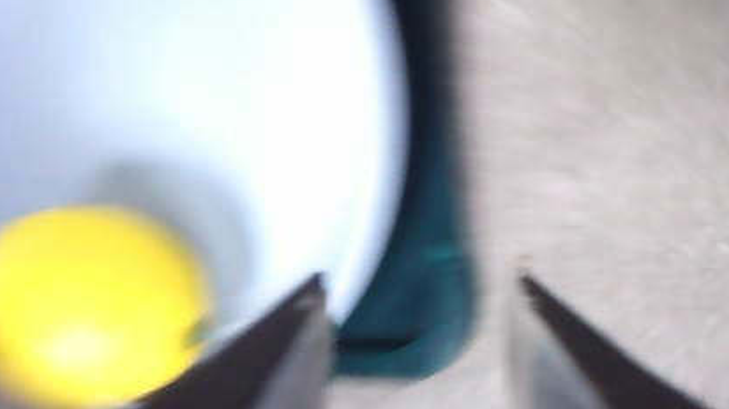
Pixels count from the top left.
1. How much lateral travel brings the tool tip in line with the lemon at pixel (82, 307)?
Left: 9.4 cm
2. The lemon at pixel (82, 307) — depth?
22.1 cm
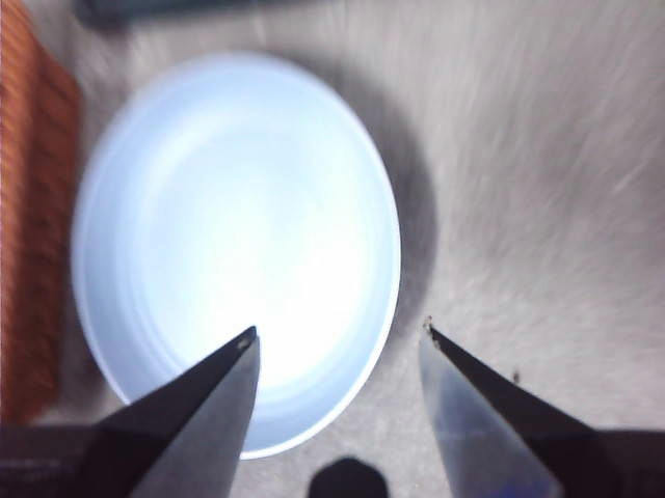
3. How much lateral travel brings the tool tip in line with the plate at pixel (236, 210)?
Left: 5.9 cm
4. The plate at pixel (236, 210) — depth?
26.2 cm
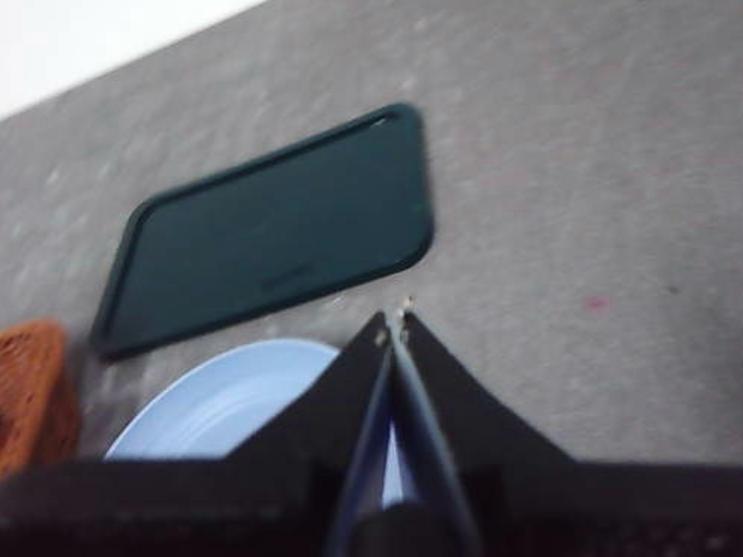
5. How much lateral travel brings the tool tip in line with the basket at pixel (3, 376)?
Left: 26.1 cm
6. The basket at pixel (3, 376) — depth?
45.4 cm
